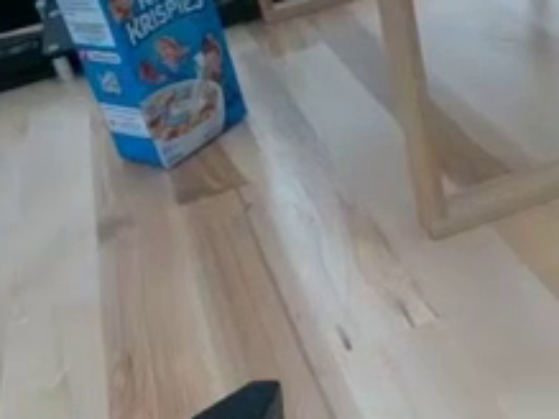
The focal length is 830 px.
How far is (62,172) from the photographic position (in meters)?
0.546

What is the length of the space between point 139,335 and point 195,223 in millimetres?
91

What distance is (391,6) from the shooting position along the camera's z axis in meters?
0.325

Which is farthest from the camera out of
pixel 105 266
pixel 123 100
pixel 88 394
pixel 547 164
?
pixel 123 100

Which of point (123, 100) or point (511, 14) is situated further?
point (511, 14)

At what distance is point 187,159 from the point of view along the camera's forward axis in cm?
51.5

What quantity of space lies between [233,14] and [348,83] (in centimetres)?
21.0

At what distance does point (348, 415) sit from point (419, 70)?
0.467 ft

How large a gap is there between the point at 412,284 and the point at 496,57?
9.87 inches

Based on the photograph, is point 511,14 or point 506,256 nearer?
point 506,256

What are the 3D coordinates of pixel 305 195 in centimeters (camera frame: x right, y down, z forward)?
(1.5, -0.7, 44.0)

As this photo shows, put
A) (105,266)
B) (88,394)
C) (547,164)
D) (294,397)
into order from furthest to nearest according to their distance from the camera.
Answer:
(105,266)
(547,164)
(88,394)
(294,397)

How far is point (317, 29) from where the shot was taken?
667mm

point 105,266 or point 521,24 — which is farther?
point 521,24

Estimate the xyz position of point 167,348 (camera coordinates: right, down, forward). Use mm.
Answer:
(-46, 59, 354)

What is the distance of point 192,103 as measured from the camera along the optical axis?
1.680ft

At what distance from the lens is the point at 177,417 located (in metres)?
0.313

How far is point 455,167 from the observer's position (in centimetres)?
42.8

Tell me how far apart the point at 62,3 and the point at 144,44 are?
0.155 feet

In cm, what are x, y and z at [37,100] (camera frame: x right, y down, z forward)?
(-18.2, -8.1, 67.5)

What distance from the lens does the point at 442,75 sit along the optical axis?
1.759 ft

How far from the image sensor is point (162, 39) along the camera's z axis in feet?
1.602

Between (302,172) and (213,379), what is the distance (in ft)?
0.547
